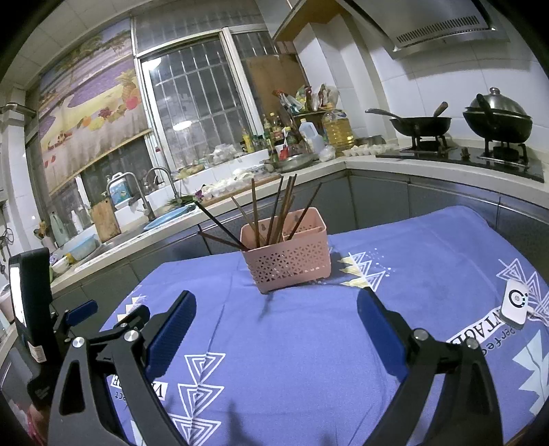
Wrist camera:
farther from camera: the surface at (425, 195) or the surface at (172, 158)?
Answer:
Of the surface at (425, 195) and the surface at (172, 158), the one with the larger depth is the surface at (172, 158).
Estimate depth: the surface at (144, 149). Roughly is fine.
Answer:
The surface at (144, 149) has a depth from the camera of 1.17 m.
What's the camera depth reading for the surface at (212, 148)? Roughly is fine.
Answer:
The distance from the camera to the surface at (212, 148) comes out to 1.43 m.
Which is at a greater distance from the camera, the surface at (399, 139) or the surface at (187, 284)?
Answer:
Checking the surface at (399, 139) against the surface at (187, 284), the farther from the camera turns out to be the surface at (399, 139).
distance camera the surface at (237, 319)
Roughly is fine.
Answer:
Seen from the camera, the surface at (237, 319) lies at a depth of 0.37 m.
Measure the straight-line distance from the surface at (237, 319) to the surface at (399, 139). Roughly is fine.
Answer:
Straight-line distance, the surface at (237, 319) to the surface at (399, 139): 1.32 m.
